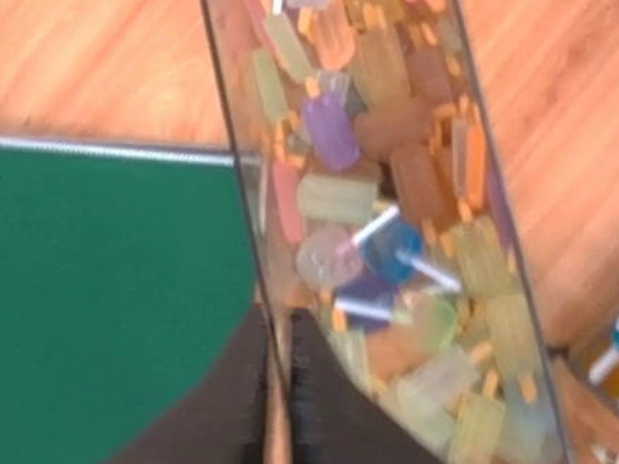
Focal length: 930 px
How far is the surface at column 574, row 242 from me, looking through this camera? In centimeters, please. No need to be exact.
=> It's 32cm away.
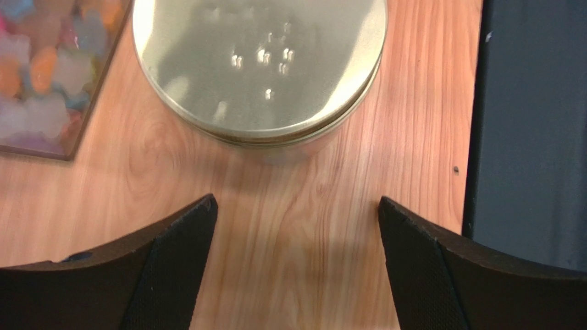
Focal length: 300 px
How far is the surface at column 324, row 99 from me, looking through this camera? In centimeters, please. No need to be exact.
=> It's 9cm away.
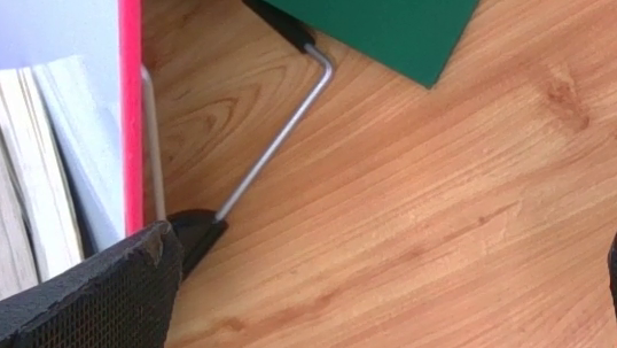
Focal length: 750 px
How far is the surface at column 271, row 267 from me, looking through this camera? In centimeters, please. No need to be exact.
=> It's 41cm away.
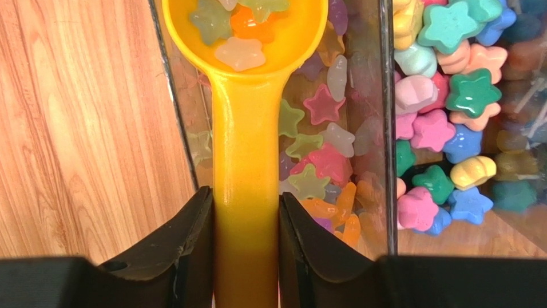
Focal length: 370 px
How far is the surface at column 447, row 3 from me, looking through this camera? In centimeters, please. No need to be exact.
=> It's 18cm away.
